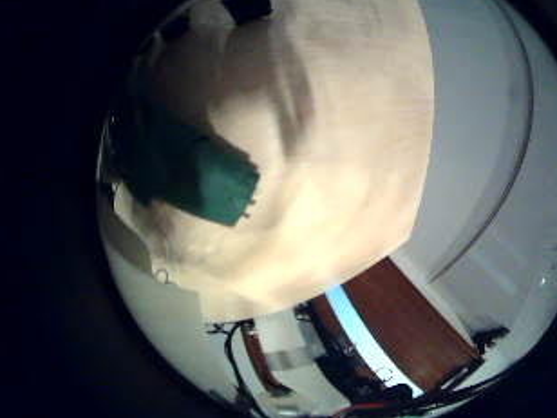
Can you measure the spot at (263, 167) to the spot at (331, 265)? Answer in centimetres. Leave out the unit.
15.2
Distance of the spot at (331, 265) from the lens? Answer in centimetres. Leave out the unit.
17.0
The spot at (402, 239) is how far from the spot at (295, 102)? Answer in centimetres. Leave out the unit.
27.7
Given the spot at (295, 147) and the spot at (226, 230), return the one farther from the camera.
spot at (226, 230)
How far into the scene is the spot at (263, 167), counting from the camera? Answer in centimetres. Leave out the unit.
8.6
